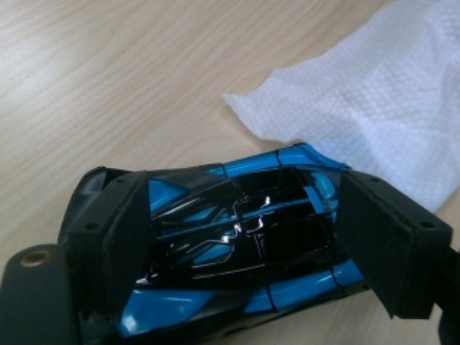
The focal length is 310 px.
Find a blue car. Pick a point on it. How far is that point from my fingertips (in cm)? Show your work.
Where the fingertips would meet: pixel (242, 190), depth ~ 11.2 cm
Blue car: pixel (246, 260), depth ~ 10.5 cm
Forward = object depth - fingertip depth = 10.5 - 11.2 = -0.7 cm
Right of the fingertips ~ 0.1 cm
Down from the fingertips ~ 2.3 cm
Straight-line distance = sqrt(forward**2 + right**2 + down**2) = sqrt((-0.7)**2 + 0.1**2 + 2.3**2) = 2.4 cm
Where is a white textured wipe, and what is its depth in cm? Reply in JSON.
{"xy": [374, 101], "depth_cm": 15.6}
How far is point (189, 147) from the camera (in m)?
0.168
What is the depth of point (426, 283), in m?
0.067
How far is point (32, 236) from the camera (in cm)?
13.6
